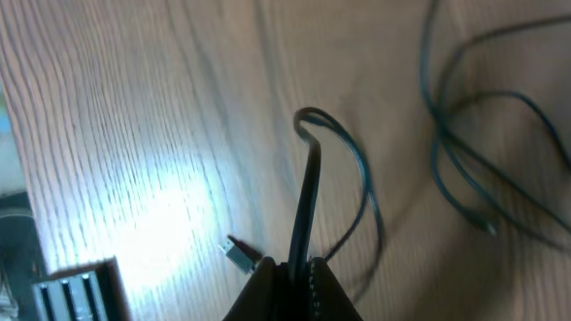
- How far from the camera would you say the spot at [450, 64] is? Answer in a sentence.
- Seen from the camera, the spot at [450, 64] lies at a depth of 12.1 inches.
- The spot at [378, 227]: less than 5 inches from camera?
- no
- How far back from the lens is the spot at [275, 161]? Answer in a sentence.
- The range from the camera to the spot at [275, 161] is 12.2 inches.
- Can you estimate how far the spot at [378, 227] is from the spot at [369, 220]? Answer in a sentence.
- In the real scene, the spot at [369, 220] and the spot at [378, 227] are separated by 0.4 inches, point to point.
- Distance of the spot at [377, 51] from the lens? Tell me briefly.
- The spot at [377, 51] is at a depth of 12.1 inches.
- Distance between the spot at [377, 51] and the spot at [450, 64] please
Answer in a sentence.
- The distance of the spot at [377, 51] from the spot at [450, 64] is about 2.9 inches.
